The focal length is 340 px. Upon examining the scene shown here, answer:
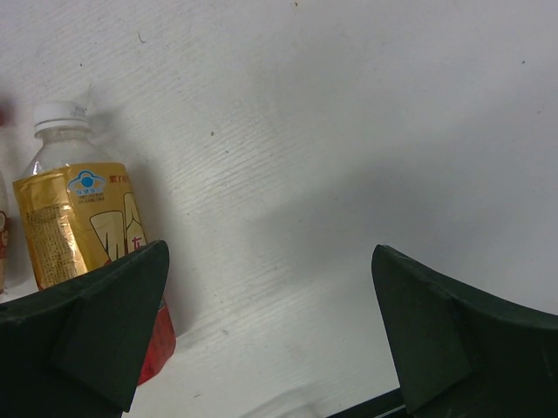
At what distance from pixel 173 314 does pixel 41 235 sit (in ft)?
0.35

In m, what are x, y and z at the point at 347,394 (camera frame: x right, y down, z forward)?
(0.052, 0.138, 0.253)

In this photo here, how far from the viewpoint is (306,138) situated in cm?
23.8

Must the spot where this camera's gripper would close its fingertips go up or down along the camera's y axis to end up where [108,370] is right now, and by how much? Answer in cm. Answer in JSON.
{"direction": "down", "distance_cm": 2.7}

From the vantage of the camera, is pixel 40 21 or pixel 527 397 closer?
pixel 527 397

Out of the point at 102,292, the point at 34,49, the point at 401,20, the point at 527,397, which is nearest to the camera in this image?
the point at 527,397

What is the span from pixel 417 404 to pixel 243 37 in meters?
0.23

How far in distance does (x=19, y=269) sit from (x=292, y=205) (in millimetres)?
218

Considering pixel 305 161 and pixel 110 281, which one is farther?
pixel 305 161

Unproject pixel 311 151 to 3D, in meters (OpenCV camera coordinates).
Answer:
(0.024, -0.039, 0.238)

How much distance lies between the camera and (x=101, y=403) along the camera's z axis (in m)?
0.09

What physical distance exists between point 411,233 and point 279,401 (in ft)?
0.52

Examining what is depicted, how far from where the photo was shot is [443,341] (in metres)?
0.09

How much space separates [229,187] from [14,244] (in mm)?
175

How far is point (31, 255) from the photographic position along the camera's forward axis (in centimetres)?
19.7

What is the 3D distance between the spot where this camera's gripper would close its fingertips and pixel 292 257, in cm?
9.9

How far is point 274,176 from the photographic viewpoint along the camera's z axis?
242mm

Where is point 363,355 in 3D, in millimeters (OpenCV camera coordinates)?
(63, 108, 249)

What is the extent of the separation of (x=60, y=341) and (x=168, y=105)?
19.9 cm

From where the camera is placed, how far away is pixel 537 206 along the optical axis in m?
0.23

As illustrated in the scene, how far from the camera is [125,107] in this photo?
0.25m

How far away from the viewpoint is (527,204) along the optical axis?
23.0cm

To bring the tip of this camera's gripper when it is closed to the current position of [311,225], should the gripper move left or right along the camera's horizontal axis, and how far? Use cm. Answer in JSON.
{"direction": "right", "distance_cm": 2.7}

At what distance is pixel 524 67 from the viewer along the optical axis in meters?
0.22

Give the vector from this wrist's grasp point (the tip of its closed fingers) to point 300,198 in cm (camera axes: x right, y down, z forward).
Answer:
(1.9, -2.6, 9.2)

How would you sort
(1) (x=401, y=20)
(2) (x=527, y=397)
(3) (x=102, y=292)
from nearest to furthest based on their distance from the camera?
(2) (x=527, y=397)
(3) (x=102, y=292)
(1) (x=401, y=20)

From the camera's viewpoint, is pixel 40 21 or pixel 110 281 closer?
pixel 110 281
